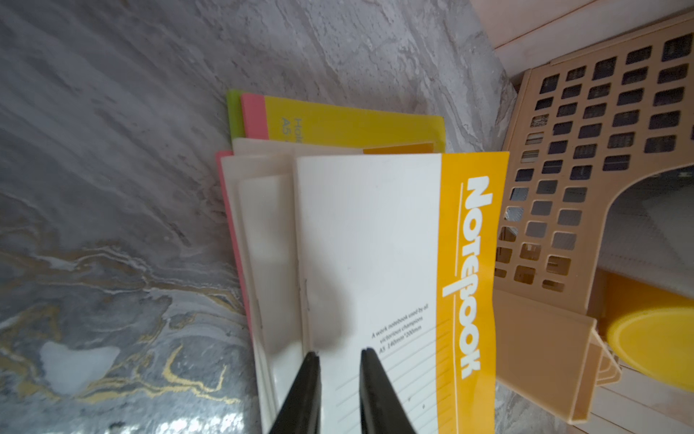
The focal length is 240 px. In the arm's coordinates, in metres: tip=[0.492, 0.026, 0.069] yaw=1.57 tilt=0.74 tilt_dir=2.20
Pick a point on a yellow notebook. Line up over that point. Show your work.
Yellow notebook: at (283, 119)
Where the gripper would land: (331, 351)
Error right in the image ≈ -0.007 m
Error up in the image ≈ 0.094 m
Image right, in the arm's axes = (cos(yaw), sin(yaw)) = (cos(1.57), sin(1.57)) = (0.001, 1.000)
Image up, in the arm's axes = (-sin(yaw), cos(yaw)) = (-1.000, 0.001)
Move = error right · image right + error up · image up = -0.007 · (0.001, 1.000) + 0.094 · (-1.000, 0.001) = (-0.094, -0.007) m
New position = tip + move = (0.492, 0.026) + (-0.094, -0.007) = (0.398, 0.019) m
Distance to move = √((-0.094)² + (-0.007)²) = 0.094 m
Lined up before the move (within 0.02 m)? 0.094 ≥ 0.02, so no
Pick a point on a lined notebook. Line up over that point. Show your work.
Lined notebook: at (364, 237)
Where the gripper would land: (331, 351)
Error right in the image ≈ 0.016 m
Error up in the image ≈ 0.043 m
Image right, in the arm's axes = (cos(yaw), sin(yaw)) = (cos(1.57), sin(1.57)) = (0.001, 1.000)
Image up, in the arm's axes = (-sin(yaw), cos(yaw)) = (-1.000, 0.001)
Move = error right · image right + error up · image up = 0.016 · (0.001, 1.000) + 0.043 · (-1.000, 0.001) = (-0.043, 0.016) m
New position = tip + move = (0.492, 0.026) + (-0.043, 0.016) = (0.449, 0.042) m
Distance to move = √((-0.043)² + 0.016²) = 0.046 m
Lined up before the move (within 0.02 m)? 0.046 ≥ 0.02, so no
